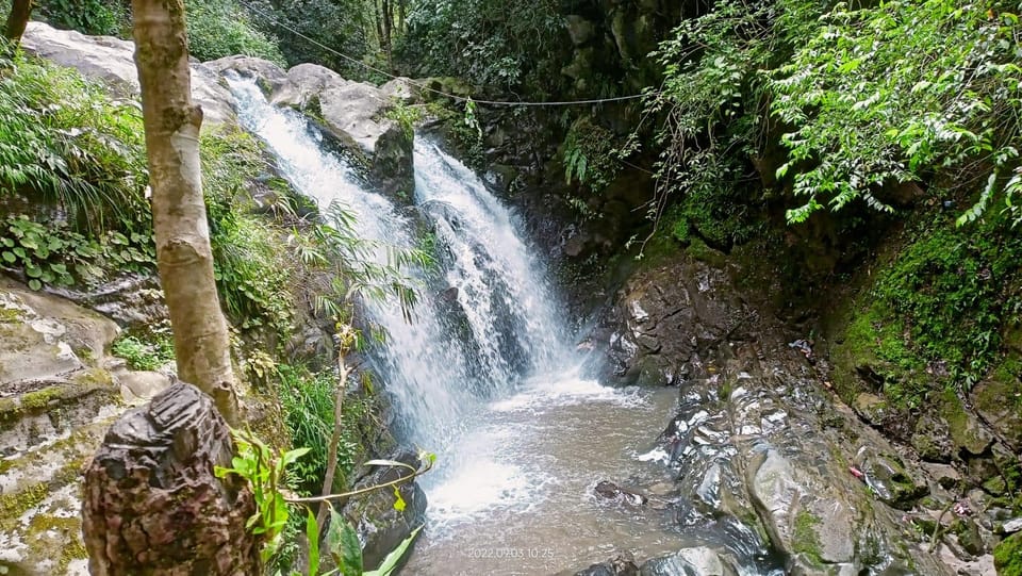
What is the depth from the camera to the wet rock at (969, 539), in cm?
344.1
